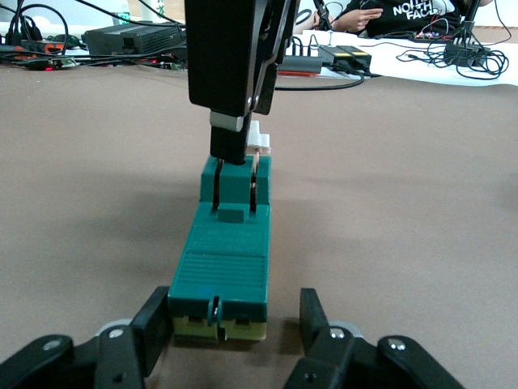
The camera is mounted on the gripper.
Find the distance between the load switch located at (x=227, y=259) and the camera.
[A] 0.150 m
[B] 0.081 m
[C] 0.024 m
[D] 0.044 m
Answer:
A
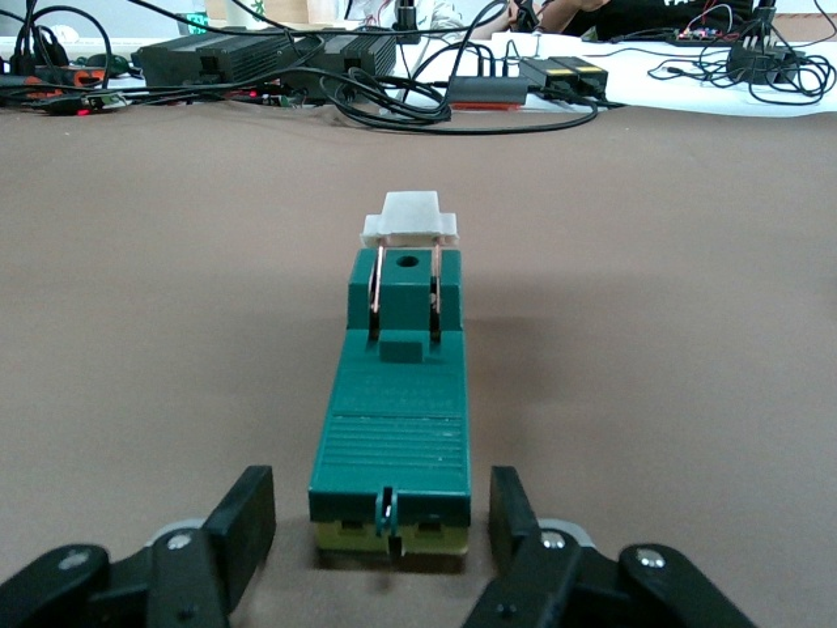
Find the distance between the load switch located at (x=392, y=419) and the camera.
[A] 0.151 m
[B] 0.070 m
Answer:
A
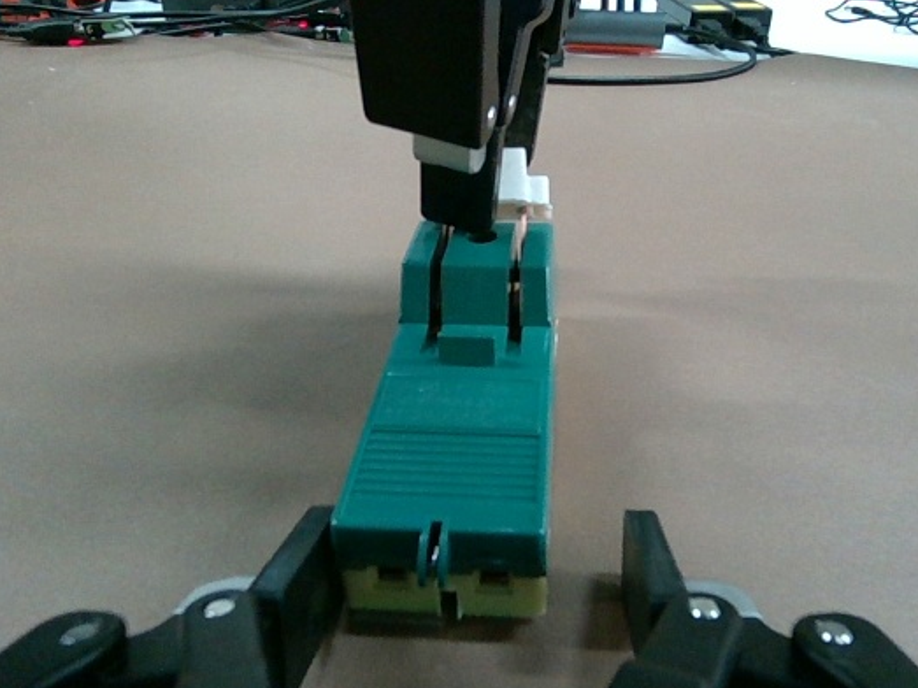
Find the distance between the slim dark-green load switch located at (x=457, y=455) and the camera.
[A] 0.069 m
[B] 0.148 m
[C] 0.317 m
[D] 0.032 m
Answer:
B
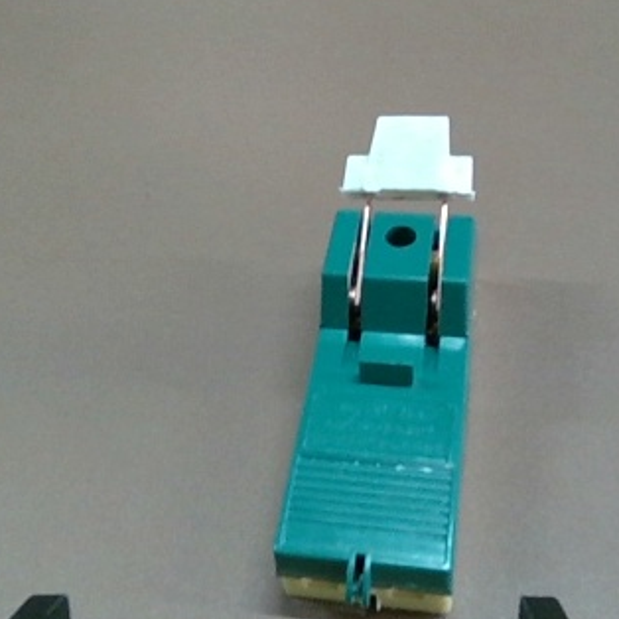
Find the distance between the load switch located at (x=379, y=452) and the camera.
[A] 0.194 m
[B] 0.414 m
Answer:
A
